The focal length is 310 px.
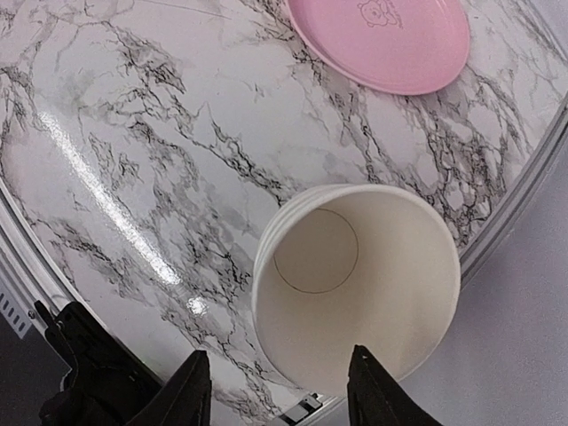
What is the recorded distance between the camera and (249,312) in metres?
0.269

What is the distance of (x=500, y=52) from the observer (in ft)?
0.902

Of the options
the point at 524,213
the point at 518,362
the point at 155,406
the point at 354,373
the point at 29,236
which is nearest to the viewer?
the point at 155,406

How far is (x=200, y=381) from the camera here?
8.0cm

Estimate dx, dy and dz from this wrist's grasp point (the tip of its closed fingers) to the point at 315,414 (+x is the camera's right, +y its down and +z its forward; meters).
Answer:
(0.045, 0.190, 0.212)

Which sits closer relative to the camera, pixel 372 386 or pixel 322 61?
pixel 372 386

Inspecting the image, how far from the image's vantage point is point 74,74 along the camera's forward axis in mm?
244

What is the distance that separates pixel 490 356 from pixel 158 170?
36.0 centimetres

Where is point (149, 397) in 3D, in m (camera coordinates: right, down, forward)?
(-0.130, 0.190, 0.255)

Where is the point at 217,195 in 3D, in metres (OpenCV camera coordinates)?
(-0.051, -0.013, 0.261)

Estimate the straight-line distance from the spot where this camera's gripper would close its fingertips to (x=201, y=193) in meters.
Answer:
0.191

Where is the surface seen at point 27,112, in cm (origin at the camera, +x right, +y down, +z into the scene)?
(-26.8, -10.6, 24.2)

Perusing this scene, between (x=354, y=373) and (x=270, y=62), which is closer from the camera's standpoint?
(x=354, y=373)

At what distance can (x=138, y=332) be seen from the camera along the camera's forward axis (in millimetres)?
261

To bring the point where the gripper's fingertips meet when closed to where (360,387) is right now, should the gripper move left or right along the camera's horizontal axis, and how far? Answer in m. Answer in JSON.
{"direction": "right", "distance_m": 0.024}

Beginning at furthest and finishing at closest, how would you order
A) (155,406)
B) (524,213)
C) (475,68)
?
1. (524,213)
2. (475,68)
3. (155,406)

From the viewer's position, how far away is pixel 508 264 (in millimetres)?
289

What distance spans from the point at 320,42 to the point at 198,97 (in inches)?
4.90

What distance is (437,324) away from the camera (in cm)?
12.1

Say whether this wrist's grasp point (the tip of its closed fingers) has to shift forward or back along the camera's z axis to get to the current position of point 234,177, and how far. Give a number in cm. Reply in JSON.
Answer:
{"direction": "forward", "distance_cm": 16.7}

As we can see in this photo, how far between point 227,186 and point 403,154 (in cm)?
16.6

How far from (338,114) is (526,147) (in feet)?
0.826

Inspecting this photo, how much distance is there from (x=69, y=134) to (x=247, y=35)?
19.7 cm

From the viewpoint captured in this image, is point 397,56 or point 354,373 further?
point 397,56

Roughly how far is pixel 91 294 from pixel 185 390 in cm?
24.8

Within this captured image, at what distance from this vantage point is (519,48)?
0.910ft

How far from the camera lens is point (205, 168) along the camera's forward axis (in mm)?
259
